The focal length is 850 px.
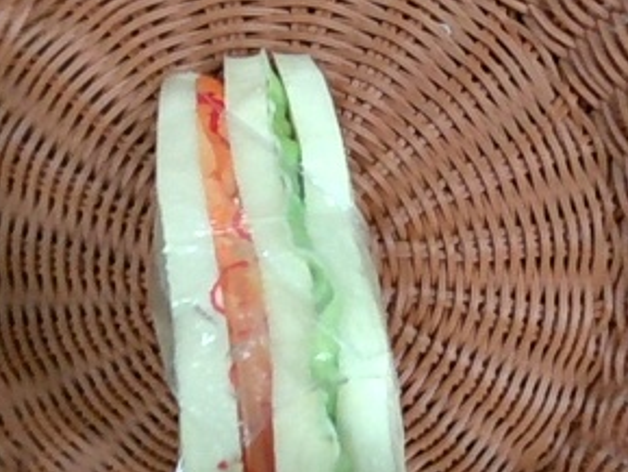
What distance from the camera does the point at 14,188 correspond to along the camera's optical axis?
0.891 ft

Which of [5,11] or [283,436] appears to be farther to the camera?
[5,11]

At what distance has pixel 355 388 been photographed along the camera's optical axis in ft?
0.619

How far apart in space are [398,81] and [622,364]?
11.4cm

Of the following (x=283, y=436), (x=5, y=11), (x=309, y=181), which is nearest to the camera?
(x=283, y=436)

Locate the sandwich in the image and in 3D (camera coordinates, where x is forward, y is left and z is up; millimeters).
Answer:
[272, 383], at (185, 9, -32)

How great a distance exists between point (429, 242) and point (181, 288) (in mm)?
97

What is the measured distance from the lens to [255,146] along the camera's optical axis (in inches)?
8.75

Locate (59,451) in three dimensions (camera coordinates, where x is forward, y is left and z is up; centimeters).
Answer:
(28.0, 8.5, -7.2)

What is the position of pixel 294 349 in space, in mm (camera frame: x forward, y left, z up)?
(190, 4, -25)

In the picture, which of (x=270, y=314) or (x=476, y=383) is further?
(x=476, y=383)

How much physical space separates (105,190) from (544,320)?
0.146 metres

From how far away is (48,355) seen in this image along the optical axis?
277 millimetres

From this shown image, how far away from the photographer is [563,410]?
0.272 metres

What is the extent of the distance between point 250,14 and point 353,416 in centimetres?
13.6

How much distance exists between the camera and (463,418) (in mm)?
273

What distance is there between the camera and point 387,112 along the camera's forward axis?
0.867 feet

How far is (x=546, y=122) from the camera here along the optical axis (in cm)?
26.3
